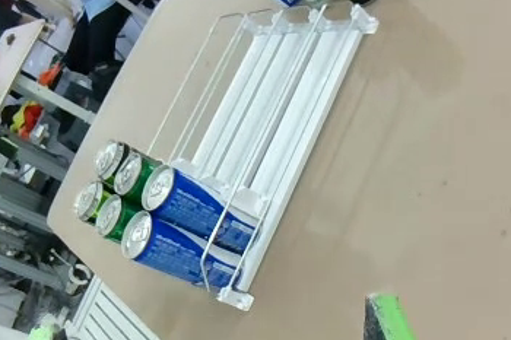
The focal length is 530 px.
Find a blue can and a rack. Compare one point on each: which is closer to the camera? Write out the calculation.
Blue can: at (178, 200), depth ~ 52.9 cm
Rack: at (270, 78), depth ~ 72.3 cm
Comparison: 52.9 < 72.3
Closer: blue can
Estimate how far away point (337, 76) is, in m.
0.626
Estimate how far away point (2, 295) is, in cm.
321.5
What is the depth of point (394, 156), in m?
0.524
